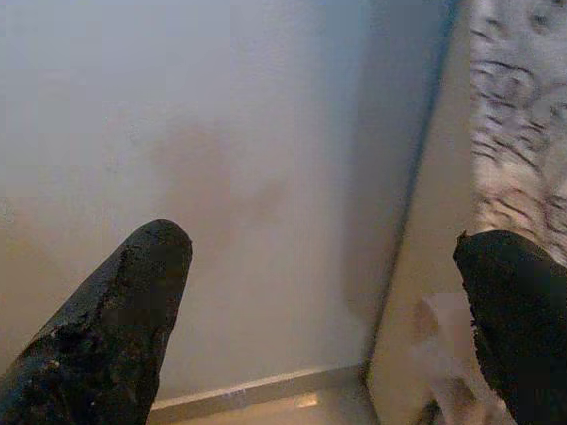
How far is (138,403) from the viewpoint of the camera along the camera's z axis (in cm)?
7.1

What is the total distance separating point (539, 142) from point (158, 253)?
16.6cm

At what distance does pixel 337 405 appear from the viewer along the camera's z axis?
83.4cm

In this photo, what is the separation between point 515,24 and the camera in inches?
6.15

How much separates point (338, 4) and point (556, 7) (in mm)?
155

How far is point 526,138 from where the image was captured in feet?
0.574

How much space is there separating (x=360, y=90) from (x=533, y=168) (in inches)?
6.73

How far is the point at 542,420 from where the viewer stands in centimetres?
6.8

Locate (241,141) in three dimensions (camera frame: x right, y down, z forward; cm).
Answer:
(-3.5, -6.0, 34.0)

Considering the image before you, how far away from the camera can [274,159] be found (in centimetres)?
36.1

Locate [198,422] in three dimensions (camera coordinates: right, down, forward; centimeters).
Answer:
(-16.3, 40.4, 78.2)

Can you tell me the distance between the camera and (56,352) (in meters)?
0.060

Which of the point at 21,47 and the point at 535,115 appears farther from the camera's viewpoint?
the point at 21,47

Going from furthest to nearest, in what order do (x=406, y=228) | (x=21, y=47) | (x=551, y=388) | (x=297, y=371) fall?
(x=297, y=371) > (x=406, y=228) > (x=21, y=47) > (x=551, y=388)

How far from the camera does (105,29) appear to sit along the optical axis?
0.845 feet

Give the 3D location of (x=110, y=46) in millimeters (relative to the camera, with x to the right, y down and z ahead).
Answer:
(-114, -109, 266)

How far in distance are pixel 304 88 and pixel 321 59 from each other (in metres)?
0.026

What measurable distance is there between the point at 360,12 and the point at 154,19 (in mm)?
138

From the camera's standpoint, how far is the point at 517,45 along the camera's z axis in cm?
15.9

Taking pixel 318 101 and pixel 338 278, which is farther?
pixel 338 278

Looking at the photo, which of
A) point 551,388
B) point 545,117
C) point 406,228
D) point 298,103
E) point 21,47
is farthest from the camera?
point 406,228
